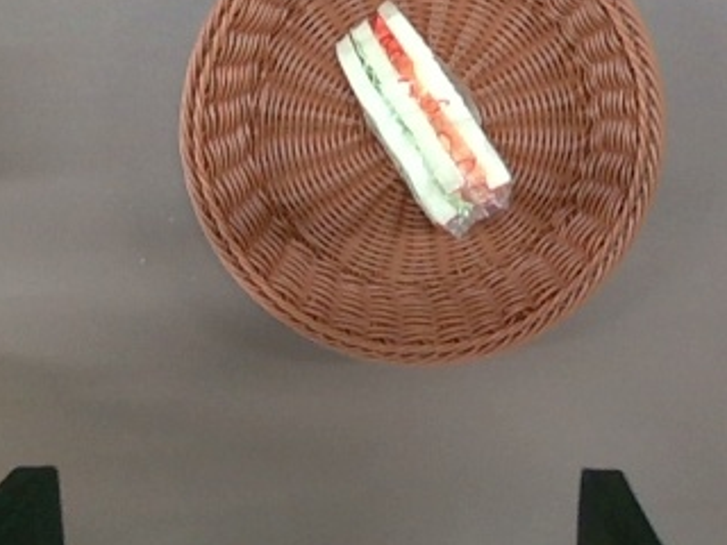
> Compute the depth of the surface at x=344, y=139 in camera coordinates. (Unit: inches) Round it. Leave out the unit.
23
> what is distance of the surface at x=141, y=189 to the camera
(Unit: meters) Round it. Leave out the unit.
0.60
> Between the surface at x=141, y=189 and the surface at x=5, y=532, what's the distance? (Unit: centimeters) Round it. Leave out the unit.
49
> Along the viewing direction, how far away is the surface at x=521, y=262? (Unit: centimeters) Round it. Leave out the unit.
59
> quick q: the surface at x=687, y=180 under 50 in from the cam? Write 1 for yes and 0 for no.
1
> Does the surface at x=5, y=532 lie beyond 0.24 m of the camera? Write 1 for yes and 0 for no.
0
